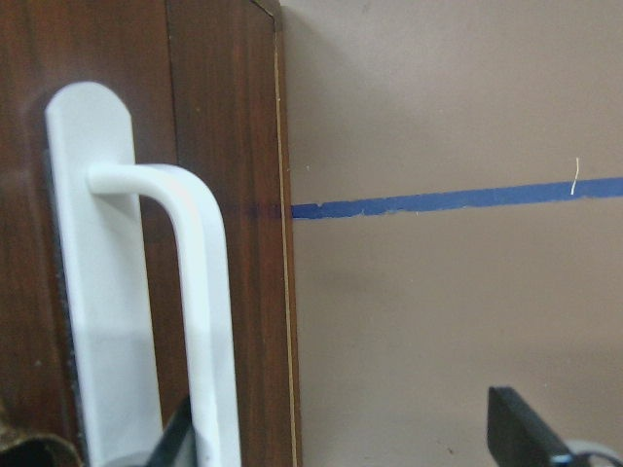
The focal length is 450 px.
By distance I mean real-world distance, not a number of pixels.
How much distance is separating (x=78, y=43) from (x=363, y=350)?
22.1 cm

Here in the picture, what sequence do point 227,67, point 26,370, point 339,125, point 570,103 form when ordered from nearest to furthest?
point 26,370 < point 227,67 < point 570,103 < point 339,125

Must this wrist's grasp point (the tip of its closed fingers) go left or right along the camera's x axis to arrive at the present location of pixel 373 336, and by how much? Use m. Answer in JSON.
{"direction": "right", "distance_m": 0.024}

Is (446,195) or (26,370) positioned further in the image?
(446,195)

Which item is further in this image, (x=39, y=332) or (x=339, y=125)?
(x=339, y=125)

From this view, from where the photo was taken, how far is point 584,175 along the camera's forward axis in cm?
22.9

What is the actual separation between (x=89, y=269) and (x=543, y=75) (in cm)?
22.5

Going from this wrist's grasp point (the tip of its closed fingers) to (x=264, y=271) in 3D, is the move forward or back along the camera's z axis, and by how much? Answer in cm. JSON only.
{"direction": "forward", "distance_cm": 7.7}

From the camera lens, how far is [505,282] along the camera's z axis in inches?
9.74

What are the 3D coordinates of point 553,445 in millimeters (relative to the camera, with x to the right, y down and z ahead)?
(58, 53, 110)

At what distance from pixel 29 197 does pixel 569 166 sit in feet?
0.770

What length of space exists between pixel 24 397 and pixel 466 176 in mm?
217

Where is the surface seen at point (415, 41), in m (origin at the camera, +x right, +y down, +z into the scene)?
(0.053, -0.102, 0.242)

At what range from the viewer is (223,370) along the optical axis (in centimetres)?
11.8

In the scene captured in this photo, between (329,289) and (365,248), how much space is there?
0.035 meters

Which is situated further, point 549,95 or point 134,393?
point 549,95

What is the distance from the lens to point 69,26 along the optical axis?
0.114m

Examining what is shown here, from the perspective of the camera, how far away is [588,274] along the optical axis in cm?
23.5

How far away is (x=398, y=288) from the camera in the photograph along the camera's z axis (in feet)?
0.869

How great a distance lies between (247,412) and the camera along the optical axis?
0.220 meters

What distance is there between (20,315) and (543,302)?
23.8 cm

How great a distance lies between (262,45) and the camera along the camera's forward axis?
0.759ft

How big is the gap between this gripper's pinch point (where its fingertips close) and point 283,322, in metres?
0.108

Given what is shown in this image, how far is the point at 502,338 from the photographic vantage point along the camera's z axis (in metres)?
0.252

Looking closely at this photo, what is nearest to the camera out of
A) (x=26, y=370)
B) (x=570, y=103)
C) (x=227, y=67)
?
(x=26, y=370)

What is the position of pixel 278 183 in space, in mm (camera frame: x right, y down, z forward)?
(-21, -26, 253)

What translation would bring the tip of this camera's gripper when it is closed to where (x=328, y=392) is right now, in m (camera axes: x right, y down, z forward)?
(-0.003, 0.044, 0.128)
